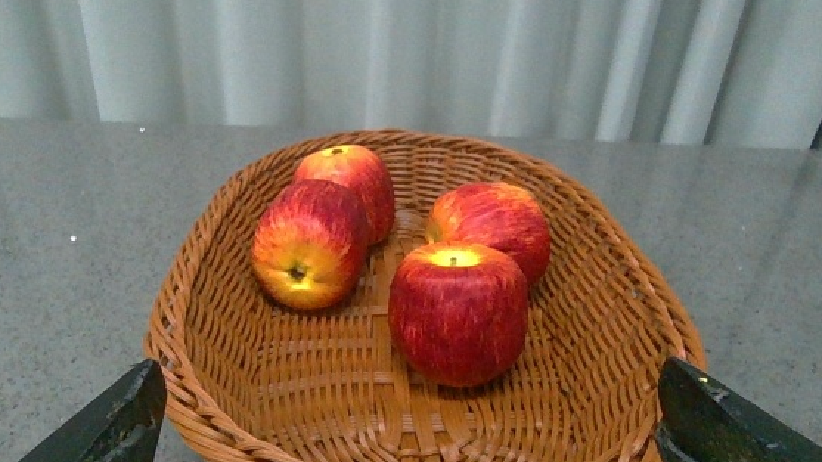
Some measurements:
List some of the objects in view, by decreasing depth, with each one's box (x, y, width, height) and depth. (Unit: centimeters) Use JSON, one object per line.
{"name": "red apple", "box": [294, 145, 102, 100], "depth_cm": 37.7}
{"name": "red apple", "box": [426, 182, 124, 104], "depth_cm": 32.1}
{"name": "red apple", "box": [251, 180, 118, 130], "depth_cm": 31.6}
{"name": "red apple", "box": [388, 242, 140, 145], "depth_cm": 26.0}

